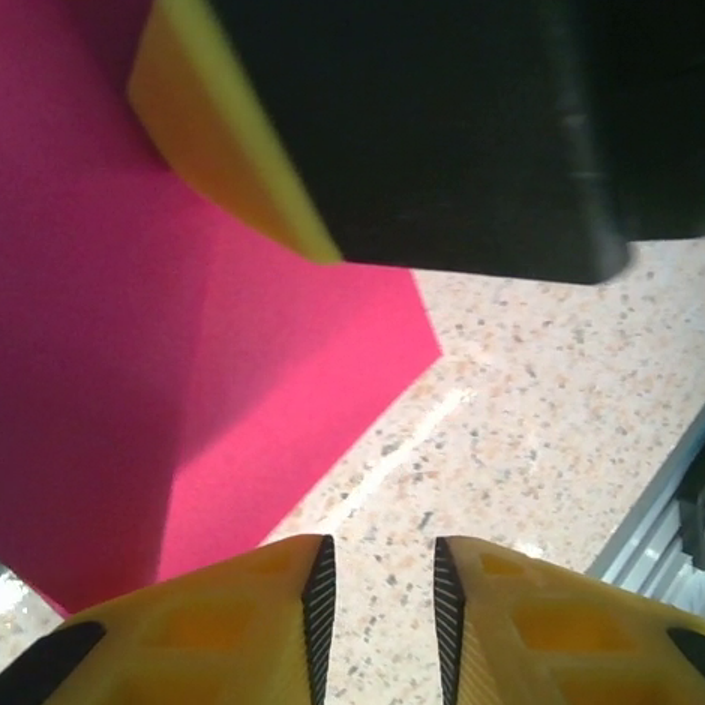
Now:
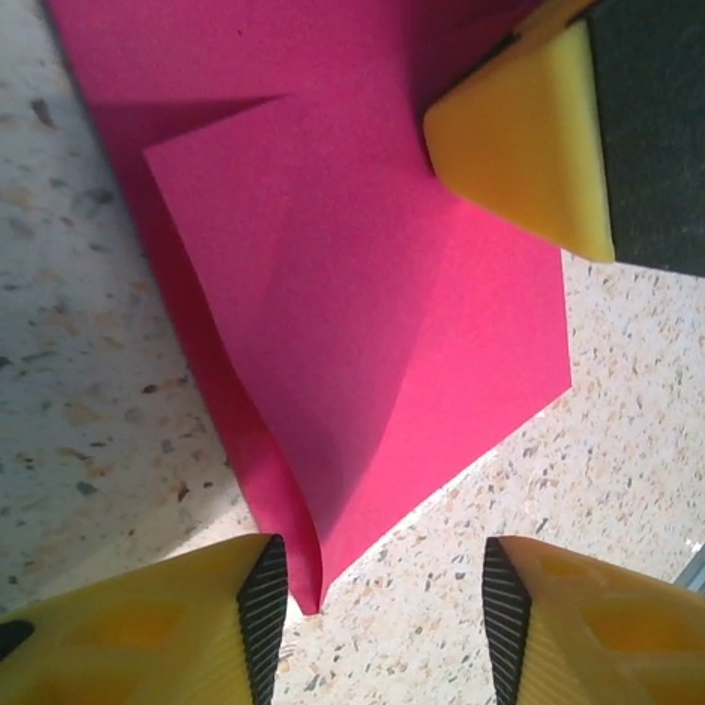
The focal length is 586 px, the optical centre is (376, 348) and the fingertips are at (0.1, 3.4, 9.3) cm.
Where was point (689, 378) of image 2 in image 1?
[592, 334]
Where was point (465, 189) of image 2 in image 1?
[197, 184]
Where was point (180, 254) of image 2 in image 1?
out of view
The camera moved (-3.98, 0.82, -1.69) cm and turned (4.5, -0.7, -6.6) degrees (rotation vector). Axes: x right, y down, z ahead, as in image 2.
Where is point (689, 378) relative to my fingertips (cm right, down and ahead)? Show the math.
In image 1: (592, 334)
Lens distortion: small
Corrected for the turn = (592, 334) rotated by (-4.5, 0.7, 6.6) degrees = (598, 406)
Parallax in x = 598 − 689 = -91 px
Pixels from centre = 598 − 376 = 222 px
Depth = (focal length × move right − pixels from centre × move ahead) / parallax = (586 × (-3.98) − 222 × (-1.69)) / (-91) = (-2332.28 − (-375.18)) / (-91) = -1957.1 / (-91) = 21.5 cm
Right of the camera = (x − centre x) × depth / focal length = (689 − 376) × 21.5 / 586 = 11.5 cm
Down from the camera = (y − centre y) × depth / focal length = (378 − 348) × 21.5 / 586 = 1.1 cm
Offset = (right, down, depth) − fingertips = (11.5, 1.1, 21.5) − (0.1, 3.4, 9.3) = (11.4, -2.3, 12.2) cm
Between the fingers? no
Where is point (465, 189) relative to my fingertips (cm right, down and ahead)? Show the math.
In image 1: (197, 184)
Lens distortion: small
Corrected for the turn = (197, 184) rotated by (-4.5, 0.7, 6.6) degrees = (225, 215)
Parallax in x = 225 − 465 = -240 px
Pixels from centre = 225 − 376 = -151 px
Depth = (focal length × move right − pixels from centre × move ahead) / parallax = (586 × (-3.98) − (-151) × (-1.69)) / (-240) = (-2332.28 − 255.19) / (-240) = -2587.47 / (-240) = 10.8 cm
Right of the camera = (x − centre x) × depth / focal length = (465 − 376) × 10.8 / 586 = 1.6 cm
Down from the camera = (y − centre y) × depth / focal length = (189 − 348) × 10.8 / 586 = -2.9 cm
Offset = (right, down, depth) − fingertips = (1.6, -2.9, 10.8) − (0.1, 3.4, 9.3) = (1.5, -6.3, 1.5) cm
Between the fingers? no
